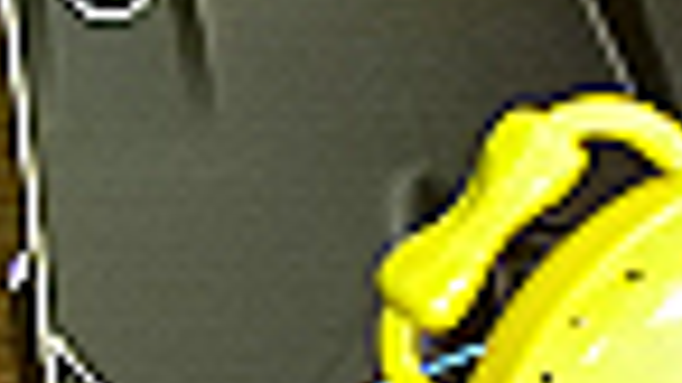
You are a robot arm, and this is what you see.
(1) depth of the surface at <322, 79> relative to the surface at <172, 312>, how much more
I need it in inches. No need to be exact. Digits only.
Solution: 3
(2) Estimate how far the surface at <154, 247> lies from the surface at <322, 79> in the physical scene. I need it in inches. No need to be exact. Digits only.
Solution: 6
(3) Distance of the surface at <154, 247> from the lens, in inches? No need to be exact. Digits only.
Solution: 17
(4) Tell me the distance between the camera and the surface at <172, 79>. I need it in inches. No need to be exact. Digits only.
Solution: 18
(5) how far away is the surface at <126, 88> from the camera in this shot
I need it in inches. No need to be exact. Digits only.
Solution: 18
(6) How much distance separates the camera from the surface at <228, 256>, in inches? No need to be exact. Digits only.
Solution: 17
(7) Distance of the surface at <182, 88> from the lens, in inches? No need to be exact. Digits only.
Solution: 18
